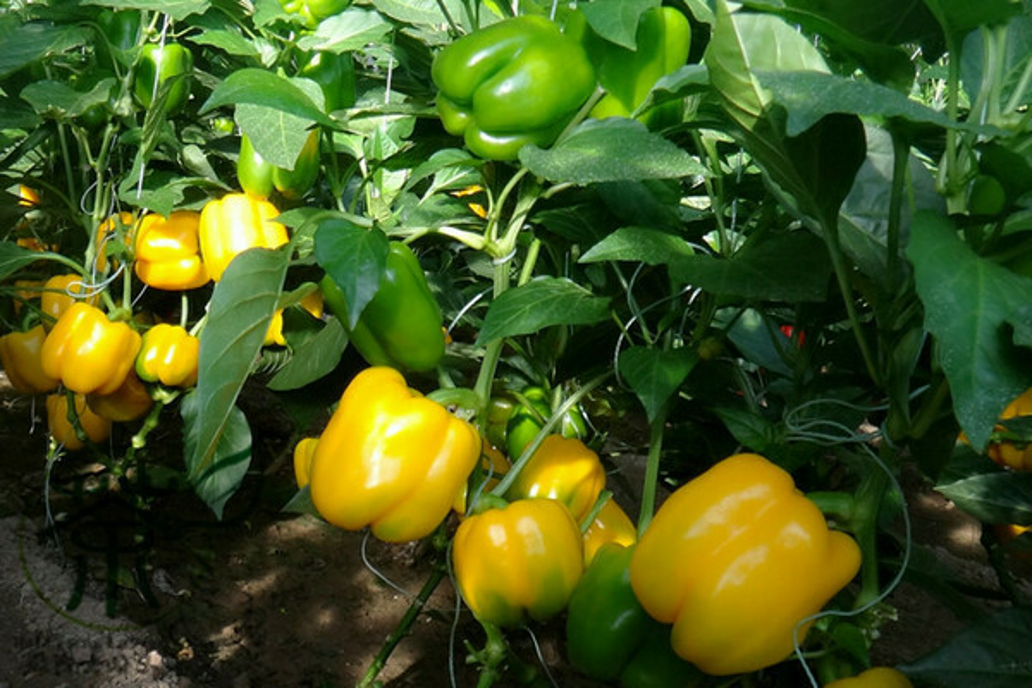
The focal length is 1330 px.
The large green leaf at column 231, row 348: how long, in centimeters? Leave out the unit. 12.7
Hey, how wide's the ripening pepper at column 738, row 565, in centimeters? Leave out the unit. 9.6
What's the minimum gripper opening that fits around the green bell pepper at column 511, row 85, in centimeters? Leave out the unit. 9.2
